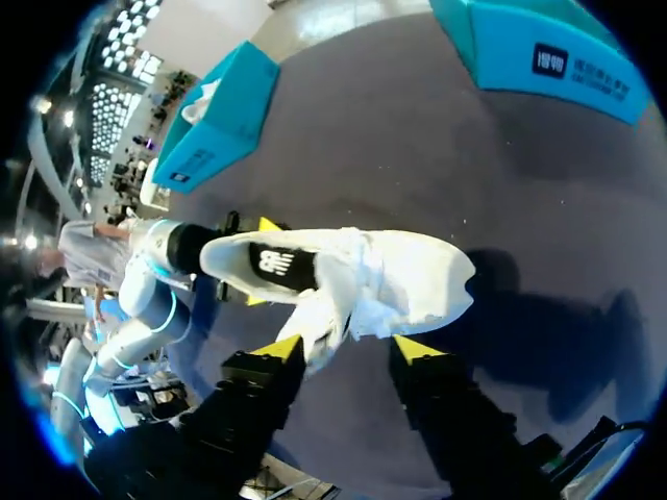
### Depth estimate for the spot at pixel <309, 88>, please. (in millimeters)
Around 334 millimeters.

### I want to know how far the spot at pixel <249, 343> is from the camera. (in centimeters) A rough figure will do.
Around 33 centimeters.

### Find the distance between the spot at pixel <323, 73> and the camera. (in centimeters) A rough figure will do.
Around 32 centimeters.

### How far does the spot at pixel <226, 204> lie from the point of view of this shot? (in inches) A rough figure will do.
Around 16 inches.

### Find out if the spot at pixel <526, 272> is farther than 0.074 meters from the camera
Yep.

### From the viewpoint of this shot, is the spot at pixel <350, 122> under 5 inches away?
Nope.

